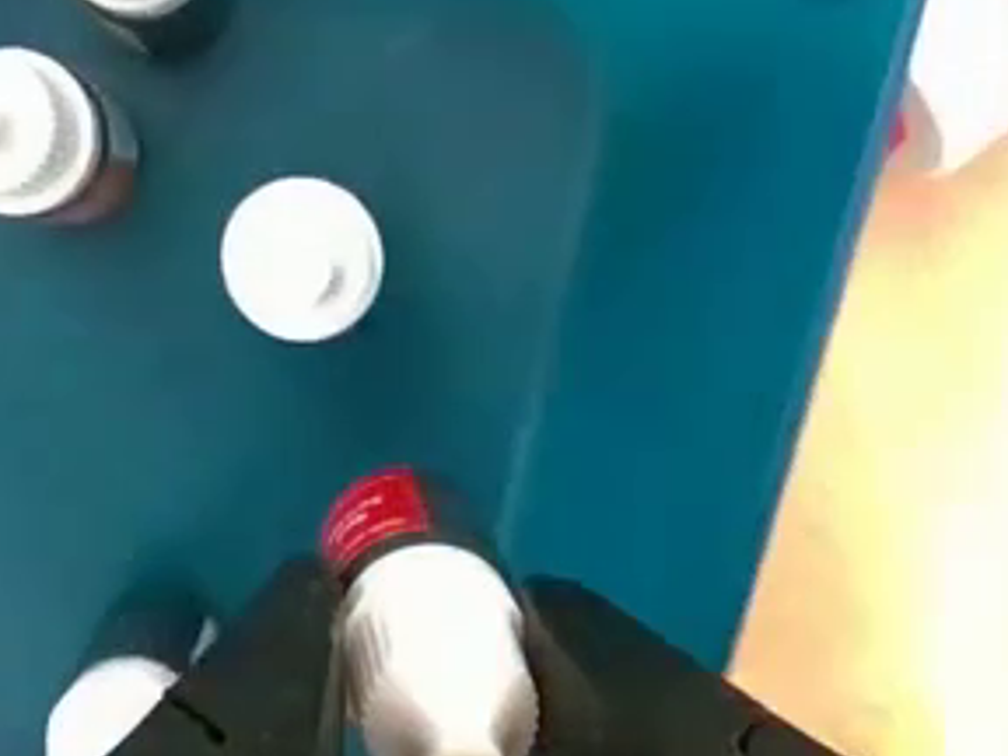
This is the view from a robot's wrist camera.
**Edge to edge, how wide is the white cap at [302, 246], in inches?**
about 0.7 in

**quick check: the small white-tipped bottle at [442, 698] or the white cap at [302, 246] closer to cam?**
the small white-tipped bottle

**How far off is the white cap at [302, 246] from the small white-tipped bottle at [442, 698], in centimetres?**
about 5.3 cm

